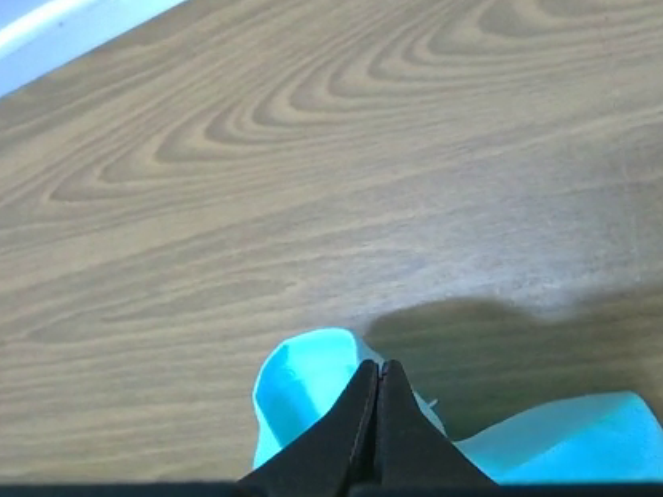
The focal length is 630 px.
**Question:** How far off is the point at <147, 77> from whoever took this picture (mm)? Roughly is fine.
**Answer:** Approx. 323mm.

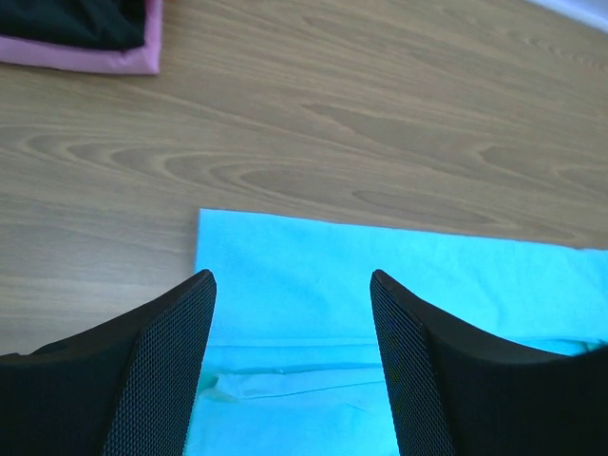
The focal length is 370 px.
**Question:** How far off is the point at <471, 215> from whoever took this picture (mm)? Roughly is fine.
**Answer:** Approx. 355mm.

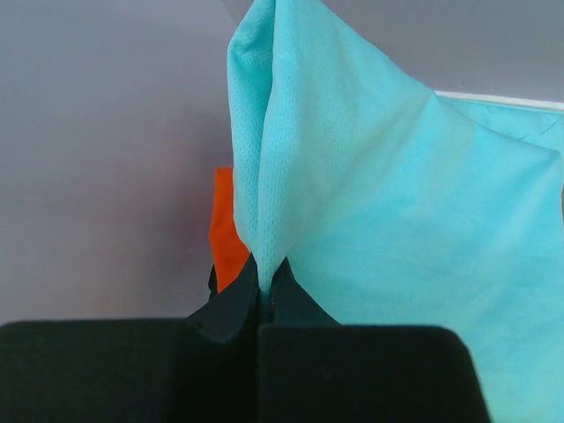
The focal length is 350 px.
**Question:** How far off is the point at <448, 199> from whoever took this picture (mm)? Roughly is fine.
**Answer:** Approx. 263mm.

